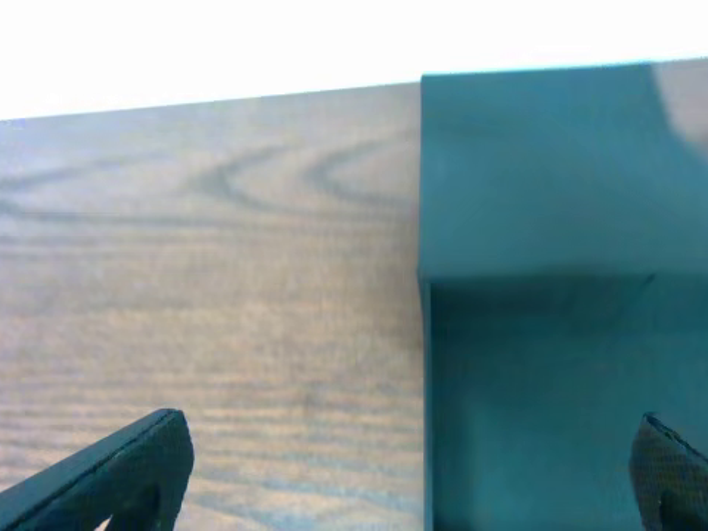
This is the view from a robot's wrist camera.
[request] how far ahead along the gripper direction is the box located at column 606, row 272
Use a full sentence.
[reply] The along-axis distance from the fingertips to the box located at column 606, row 272 works out to 15.6 cm.
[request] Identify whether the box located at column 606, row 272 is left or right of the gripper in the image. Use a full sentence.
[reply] To bring the tool in line with the box located at column 606, row 272, nudge it right.
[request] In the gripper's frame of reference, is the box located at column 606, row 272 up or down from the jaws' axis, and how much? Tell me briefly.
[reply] Move the gripper 4.2 cm down.
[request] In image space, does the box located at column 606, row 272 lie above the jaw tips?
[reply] Yes.
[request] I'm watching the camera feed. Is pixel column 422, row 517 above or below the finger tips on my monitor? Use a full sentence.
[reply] In the picture, pixel column 422, row 517 is below the finger tips.
